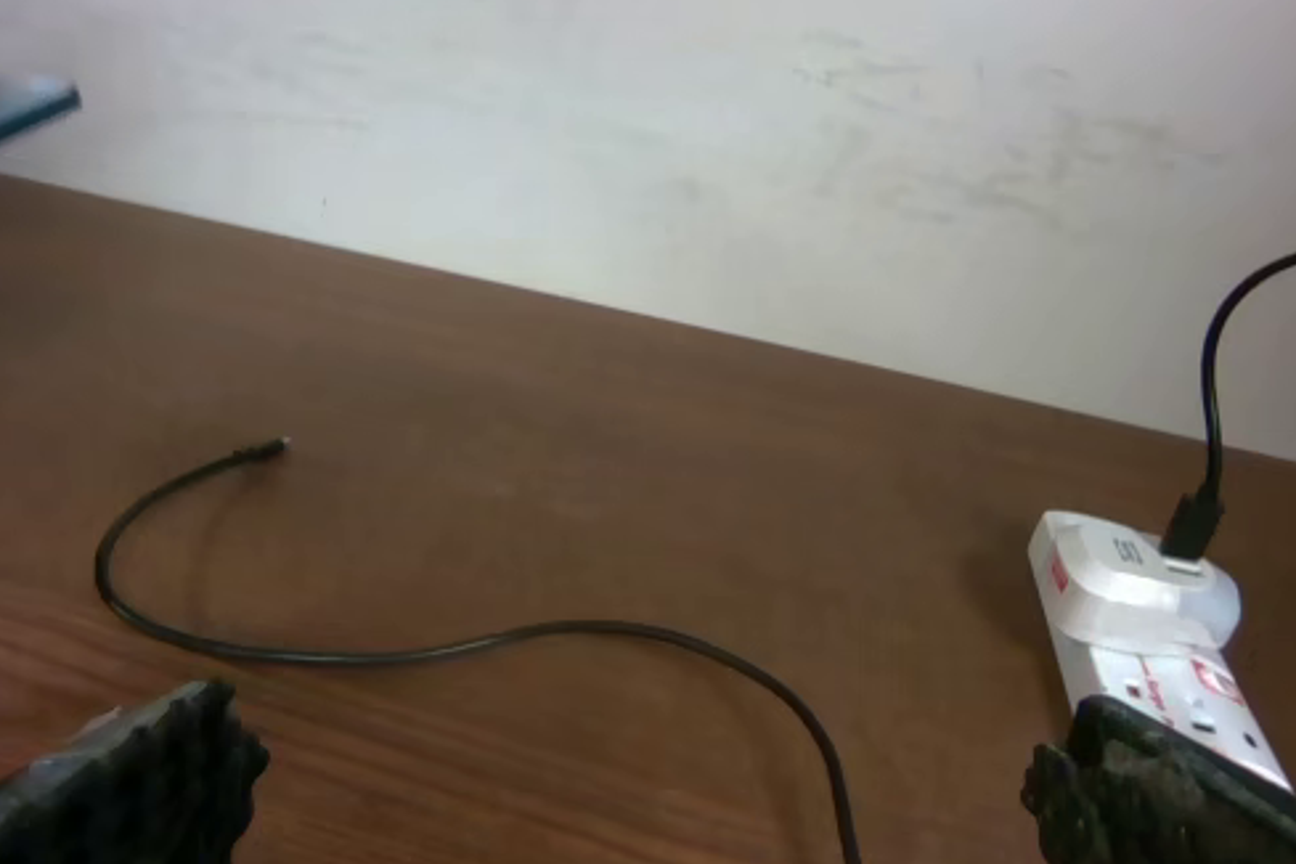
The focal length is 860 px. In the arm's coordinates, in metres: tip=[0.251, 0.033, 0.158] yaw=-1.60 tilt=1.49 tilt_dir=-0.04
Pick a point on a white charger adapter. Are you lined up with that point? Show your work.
White charger adapter: at (1146, 608)
Where the gripper would land if lowered straight down: below the image
Error right in the image ≈ 0.213 m
Error up in the image ≈ 0.194 m
Image right, in the arm's axes = (cos(yaw), sin(yaw)) = (cos(-1.60), sin(-1.60)) = (-0.029, -1.000)
Image up, in the arm's axes = (-sin(yaw), cos(yaw)) = (1.000, -0.029)
Move = error right × image right + error up × image up = 0.213 × (-0.029, -1.000) + 0.194 × (1.000, -0.029) = (0.188, -0.219) m
New position = tip + move = (0.251, 0.033) + (0.188, -0.219) = (0.439, -0.186) m
Length of the move = √(0.188² + (-0.219)²) = 0.289 m
Lined up (within 0.02 m)? 0.289 ≥ 0.02, so no
